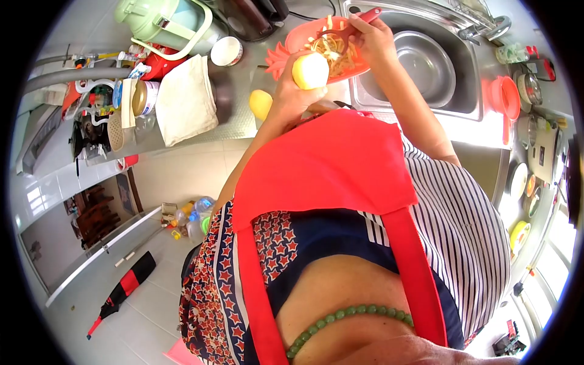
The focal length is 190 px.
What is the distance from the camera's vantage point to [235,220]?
0.661 feet

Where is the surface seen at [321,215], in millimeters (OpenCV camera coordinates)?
(21, 29, 158)

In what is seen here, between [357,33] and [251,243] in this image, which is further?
[357,33]

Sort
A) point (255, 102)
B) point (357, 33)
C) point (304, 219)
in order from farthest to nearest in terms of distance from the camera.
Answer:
1. point (255, 102)
2. point (357, 33)
3. point (304, 219)

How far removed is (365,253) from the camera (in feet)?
0.394

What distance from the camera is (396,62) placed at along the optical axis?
23.3 cm

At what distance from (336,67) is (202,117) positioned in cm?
40.8

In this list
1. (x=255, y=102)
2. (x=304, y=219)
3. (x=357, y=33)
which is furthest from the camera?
(x=255, y=102)

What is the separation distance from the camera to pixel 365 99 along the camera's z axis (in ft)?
1.623

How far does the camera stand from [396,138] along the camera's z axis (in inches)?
7.37

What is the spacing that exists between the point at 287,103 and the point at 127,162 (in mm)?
2358

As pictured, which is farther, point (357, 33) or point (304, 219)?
point (357, 33)

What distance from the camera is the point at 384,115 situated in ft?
1.646

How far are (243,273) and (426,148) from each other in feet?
1.100

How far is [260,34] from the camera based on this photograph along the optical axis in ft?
1.442

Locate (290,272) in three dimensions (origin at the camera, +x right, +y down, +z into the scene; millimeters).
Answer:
(-5, 73, 139)

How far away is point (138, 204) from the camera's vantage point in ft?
6.759

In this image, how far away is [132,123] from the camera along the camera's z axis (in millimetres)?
439

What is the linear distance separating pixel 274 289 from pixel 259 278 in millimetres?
18

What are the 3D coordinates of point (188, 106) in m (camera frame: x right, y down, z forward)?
(-0.320, -0.224, 0.458)

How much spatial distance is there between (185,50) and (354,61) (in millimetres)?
465

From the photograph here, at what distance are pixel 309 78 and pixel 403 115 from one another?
0.177 metres

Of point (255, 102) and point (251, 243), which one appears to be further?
point (255, 102)
